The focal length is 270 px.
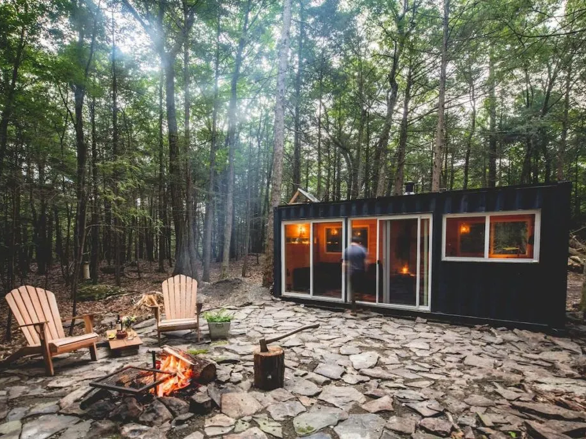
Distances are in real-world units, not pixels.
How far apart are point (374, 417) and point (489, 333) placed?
334 cm

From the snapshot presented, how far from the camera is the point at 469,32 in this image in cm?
829

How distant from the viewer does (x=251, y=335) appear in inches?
180

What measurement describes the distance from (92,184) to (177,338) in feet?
11.6

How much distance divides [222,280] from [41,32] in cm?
811

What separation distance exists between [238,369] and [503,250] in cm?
497

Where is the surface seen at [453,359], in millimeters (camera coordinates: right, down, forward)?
(2131, 1871, 3668)

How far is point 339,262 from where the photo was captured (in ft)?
26.0

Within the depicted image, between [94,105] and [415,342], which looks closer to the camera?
[415,342]

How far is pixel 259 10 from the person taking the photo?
1044 cm

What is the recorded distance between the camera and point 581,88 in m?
9.90

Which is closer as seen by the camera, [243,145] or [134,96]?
[134,96]

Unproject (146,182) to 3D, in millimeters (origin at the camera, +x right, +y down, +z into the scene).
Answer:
(-5777, -1445, 10577)

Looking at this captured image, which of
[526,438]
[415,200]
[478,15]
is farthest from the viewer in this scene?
[478,15]

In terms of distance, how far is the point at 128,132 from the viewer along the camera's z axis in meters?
10.6

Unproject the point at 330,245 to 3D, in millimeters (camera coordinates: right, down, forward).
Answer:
(1146, 786, 8295)

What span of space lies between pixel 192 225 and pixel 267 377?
948 centimetres

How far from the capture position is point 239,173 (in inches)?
680

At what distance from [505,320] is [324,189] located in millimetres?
16890

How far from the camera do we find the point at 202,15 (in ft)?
29.1

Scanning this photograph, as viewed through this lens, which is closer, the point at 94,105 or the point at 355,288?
the point at 355,288

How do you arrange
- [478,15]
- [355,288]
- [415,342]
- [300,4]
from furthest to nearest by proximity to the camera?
[300,4] → [478,15] → [355,288] → [415,342]

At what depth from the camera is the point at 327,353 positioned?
3.86 meters
